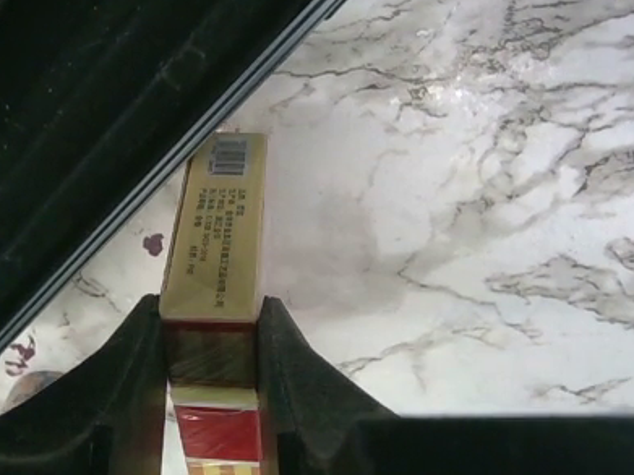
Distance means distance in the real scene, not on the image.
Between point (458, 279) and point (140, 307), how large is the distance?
0.14 m

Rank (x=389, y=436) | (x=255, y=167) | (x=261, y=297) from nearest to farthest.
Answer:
(x=389, y=436) < (x=261, y=297) < (x=255, y=167)

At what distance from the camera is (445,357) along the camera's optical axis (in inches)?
10.00

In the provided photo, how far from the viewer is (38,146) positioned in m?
0.19

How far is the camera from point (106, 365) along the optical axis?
97 millimetres

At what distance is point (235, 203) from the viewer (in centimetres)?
14.9

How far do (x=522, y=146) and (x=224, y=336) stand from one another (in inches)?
5.05

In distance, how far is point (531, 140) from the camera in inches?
8.29

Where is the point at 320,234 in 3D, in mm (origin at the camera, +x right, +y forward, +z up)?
(1, 226, 1)

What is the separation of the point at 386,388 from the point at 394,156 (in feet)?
0.33

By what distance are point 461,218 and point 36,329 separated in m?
0.17

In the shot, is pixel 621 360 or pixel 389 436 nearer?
pixel 389 436

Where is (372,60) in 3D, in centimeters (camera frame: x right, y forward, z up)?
(1.6, 19.6, 5.4)

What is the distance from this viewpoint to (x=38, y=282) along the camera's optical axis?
7.01 inches

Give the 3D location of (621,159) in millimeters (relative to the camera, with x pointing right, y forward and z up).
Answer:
(97, 215, 25)

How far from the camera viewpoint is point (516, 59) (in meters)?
0.20

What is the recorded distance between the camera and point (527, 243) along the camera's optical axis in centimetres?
23.0

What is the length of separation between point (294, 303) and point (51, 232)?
96 mm

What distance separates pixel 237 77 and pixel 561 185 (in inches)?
4.85

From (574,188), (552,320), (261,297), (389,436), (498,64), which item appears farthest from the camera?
(552,320)

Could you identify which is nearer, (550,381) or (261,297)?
(261,297)

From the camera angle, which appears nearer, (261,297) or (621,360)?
(261,297)

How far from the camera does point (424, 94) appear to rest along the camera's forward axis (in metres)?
0.20
